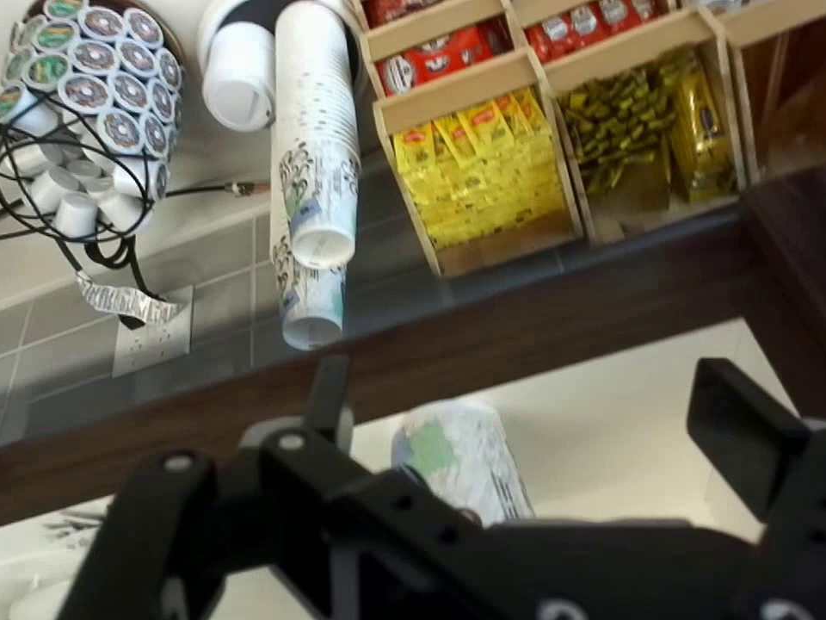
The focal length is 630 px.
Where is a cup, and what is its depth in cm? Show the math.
Position in the image: (77, 212)
Edge pixels: (73, 239), (77, 191)
Apparent size = √((77 - 73)² + (239 - 191)²) = 48 px
True size ≈ 5.5 cm
Depth = focal length · true size / apparent size = 630 · 5.5 / 48 = 72.2 cm
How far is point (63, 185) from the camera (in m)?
0.73
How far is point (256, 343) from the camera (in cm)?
82.0
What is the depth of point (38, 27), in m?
0.70
